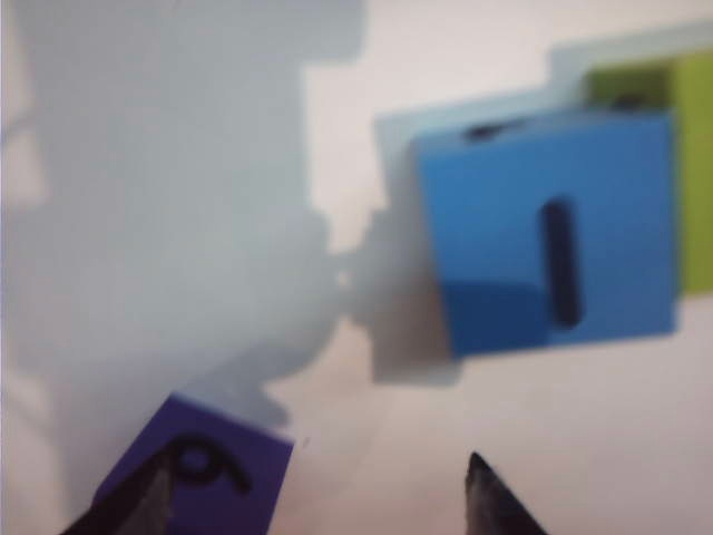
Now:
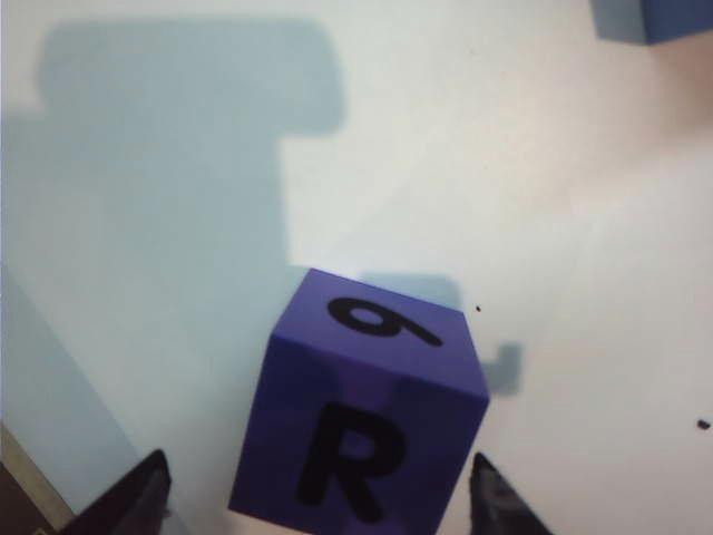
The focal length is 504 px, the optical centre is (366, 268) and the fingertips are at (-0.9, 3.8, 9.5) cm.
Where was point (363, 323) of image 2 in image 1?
[188, 471]
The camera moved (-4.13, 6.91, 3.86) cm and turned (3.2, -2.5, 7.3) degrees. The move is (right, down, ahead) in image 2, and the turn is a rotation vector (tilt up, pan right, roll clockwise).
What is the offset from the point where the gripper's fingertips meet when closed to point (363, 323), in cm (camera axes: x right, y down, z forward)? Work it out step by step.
Same point in image 1: (188, 471)
Lens distortion: small
Without the rotation = (188, 471) rotated by (-3.2, 2.5, -7.3) degrees = (237, 522)
Disparity in y = 522 - 323 = 199 px
Pixels from centre = 522 - 268 = 254 px
Depth = (focal length · move down - pixels from centre · move ahead) / disparity = (504 · 6.91 - 254 · 3.86) / 199 = (3482.64 - 980.44) / 199 = 2502.2 / 199 = 12.6 cm
Right of the camera = (x - centre x) · depth / focal length = (363 - 366) · 12.6 / 504 = -0.1 cm
Down from the camera = (y - centre y) · depth / focal length = (323 - 268) · 12.6 / 504 = 1.4 cm
From the fingertips = (right, down, depth) - fingertips = (-0.1, 1.4, 12.6) - (-0.9, 3.8, 9.5) = (0.8, -2.4, 3.1) cm
Between the fingers? no
